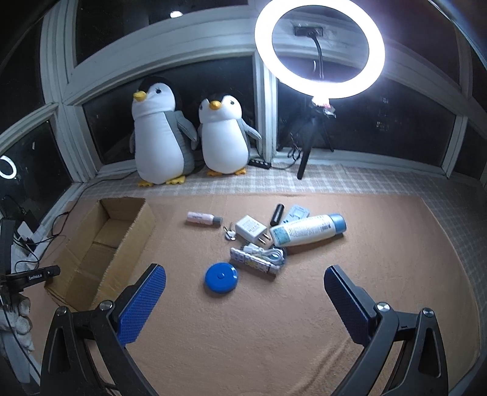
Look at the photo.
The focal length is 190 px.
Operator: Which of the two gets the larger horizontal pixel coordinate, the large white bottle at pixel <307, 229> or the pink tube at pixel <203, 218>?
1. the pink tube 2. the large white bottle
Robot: 2
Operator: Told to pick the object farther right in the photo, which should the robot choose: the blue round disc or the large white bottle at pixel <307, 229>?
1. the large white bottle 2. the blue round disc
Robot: 1
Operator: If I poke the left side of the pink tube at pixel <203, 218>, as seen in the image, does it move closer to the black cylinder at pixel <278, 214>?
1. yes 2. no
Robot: 1
